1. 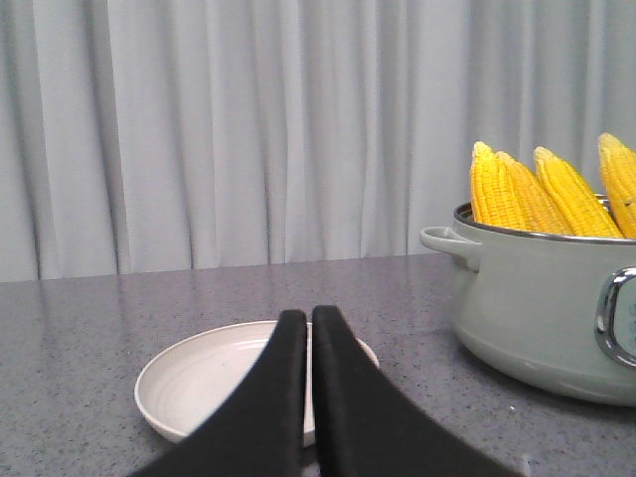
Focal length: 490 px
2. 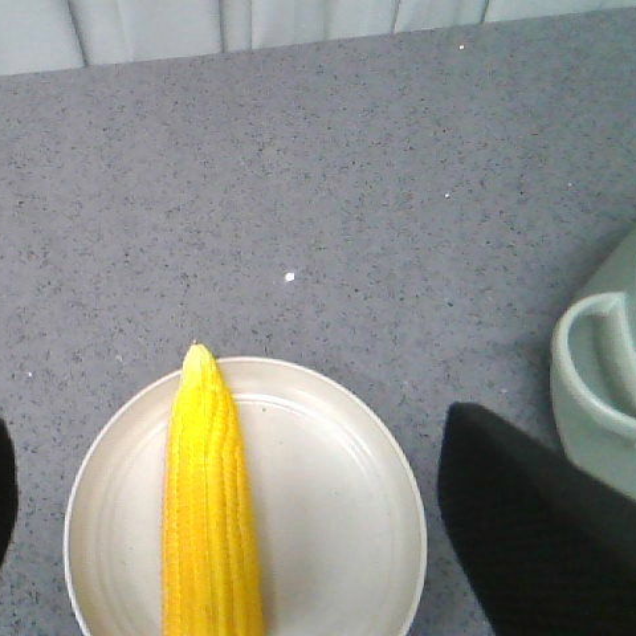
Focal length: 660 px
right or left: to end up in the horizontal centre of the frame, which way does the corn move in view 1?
left
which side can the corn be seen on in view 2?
left
